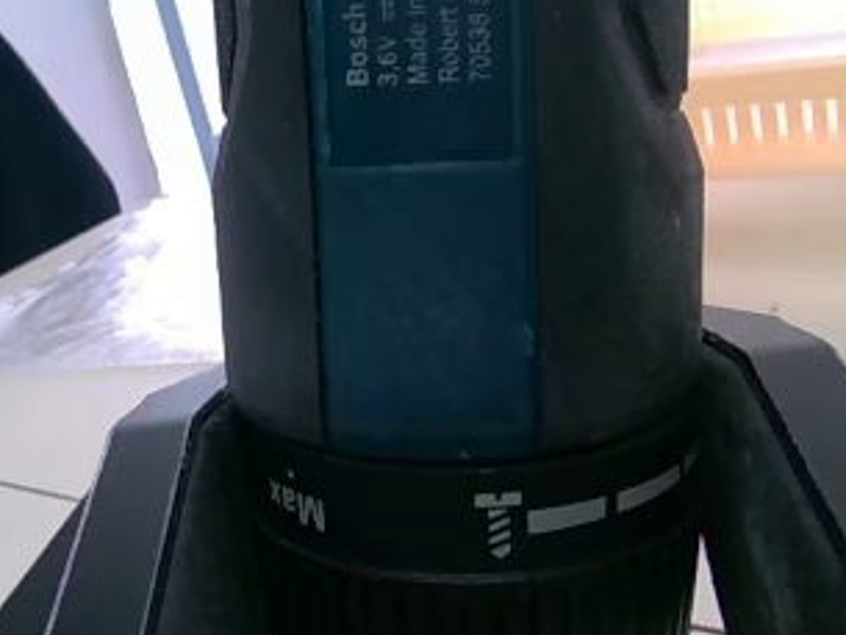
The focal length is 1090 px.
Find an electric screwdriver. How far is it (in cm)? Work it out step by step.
Position in the image: (459, 176)
Opposite edges: (220, 244), (700, 231)
Size in the image = sqrt((700 - 220)^2 + (244 - 231)^2) = 480 px
Actual size ≈ 3.4 cm
Depth = focal length * actual size / size in the image = 1090 * 3.4 / 480 = 7.7 cm
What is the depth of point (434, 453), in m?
0.075
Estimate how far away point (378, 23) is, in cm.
6.9
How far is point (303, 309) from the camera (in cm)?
7.6
